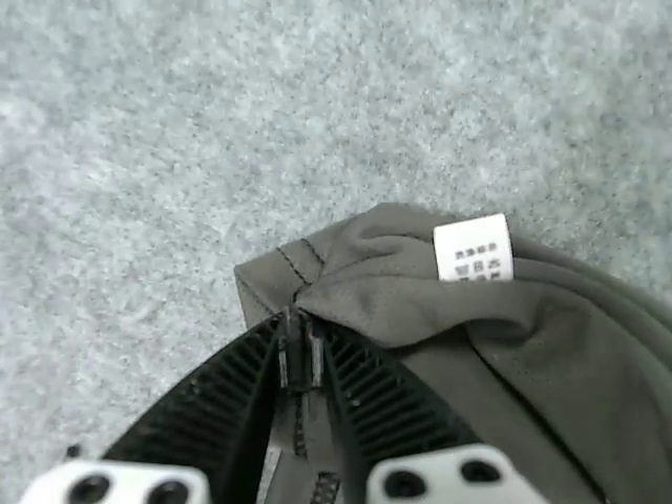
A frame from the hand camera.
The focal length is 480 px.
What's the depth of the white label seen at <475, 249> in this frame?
4.6 inches.
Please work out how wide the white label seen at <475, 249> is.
0.7 inches.
